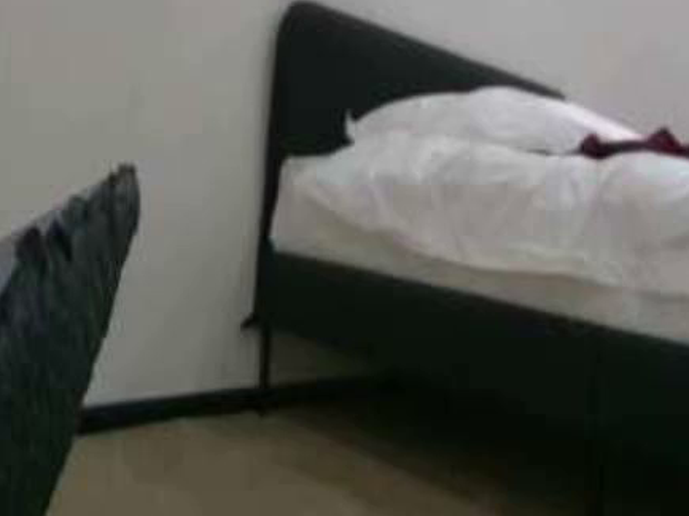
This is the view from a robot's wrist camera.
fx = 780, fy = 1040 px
Does the point at (533, 346) lie farther from the camera than the point at (334, 142)? Yes or no?
Answer: no
What is the Euclidean distance between the point at (307, 13) and the point at (500, 271) in metres?
Answer: 0.82 meters
Tell me the distance from the camera to the point at (307, 13). Report lengths in metres.
Answer: 1.95 meters
Distance of the point at (500, 271) from the lens in metres?
Answer: 1.41 meters
Depth of the point at (188, 13) minus depth of the point at (602, 440) in metres?
Answer: 0.48 meters
Estimate the camera's range to the point at (312, 46). Report lengths in metres.
Answer: 1.97 meters
how far away is the point at (602, 440) from the point at (334, 142)
Report lengths in metres.
Answer: 0.99 meters
Let me check the distance from the point at (312, 46) to the point at (188, 13). Report lengths in metres.
Answer: 0.34 meters
